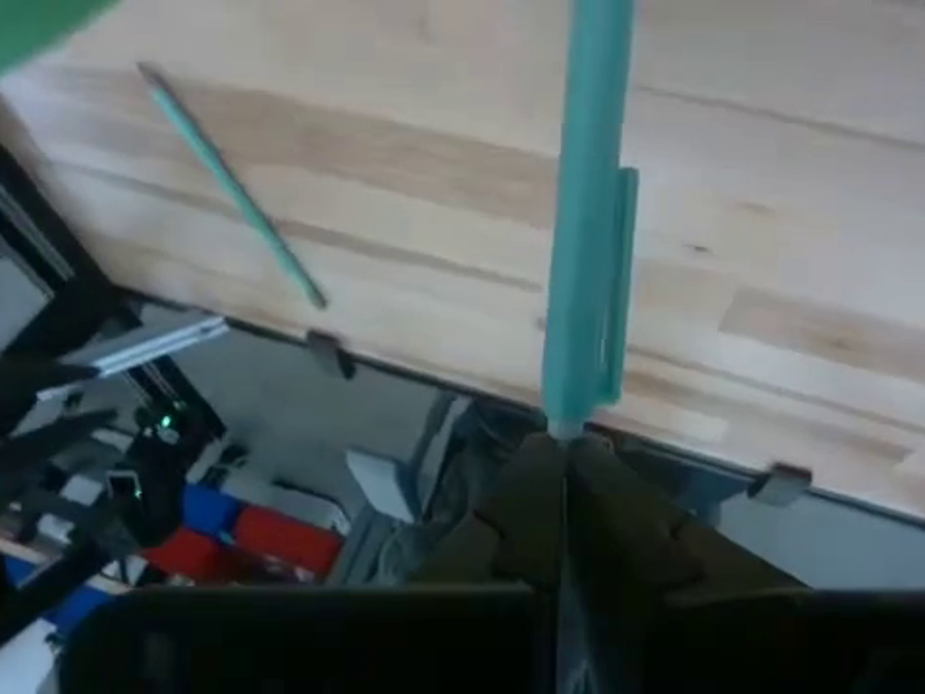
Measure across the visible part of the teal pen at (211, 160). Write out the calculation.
Real size ≈ 18.3 cm
Endpoints: (139, 64), (322, 308)
Size in the image = √((322 - 139)² + (308 - 64)²) = 305 px
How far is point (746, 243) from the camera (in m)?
0.285
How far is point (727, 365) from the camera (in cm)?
36.2
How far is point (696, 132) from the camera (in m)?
0.248
